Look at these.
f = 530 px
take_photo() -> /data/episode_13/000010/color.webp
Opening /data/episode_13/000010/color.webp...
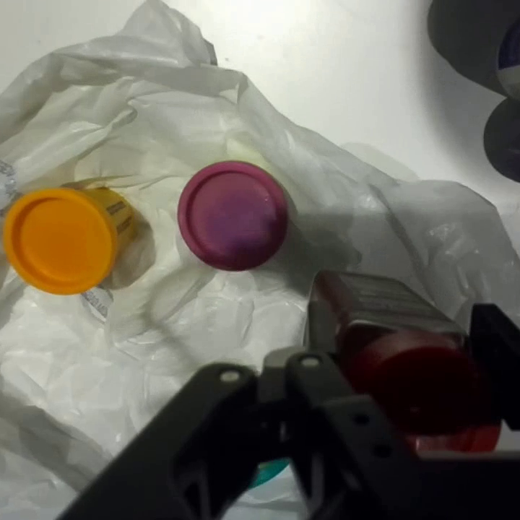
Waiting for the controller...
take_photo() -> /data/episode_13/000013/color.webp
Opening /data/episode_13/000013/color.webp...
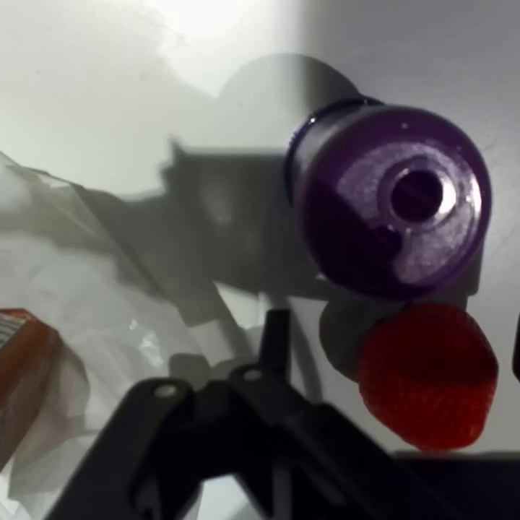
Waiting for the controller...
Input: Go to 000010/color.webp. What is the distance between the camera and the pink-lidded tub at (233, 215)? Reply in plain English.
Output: Its depth is about 25 centimeters.
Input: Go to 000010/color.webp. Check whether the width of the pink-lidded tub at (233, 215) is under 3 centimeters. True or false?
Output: false
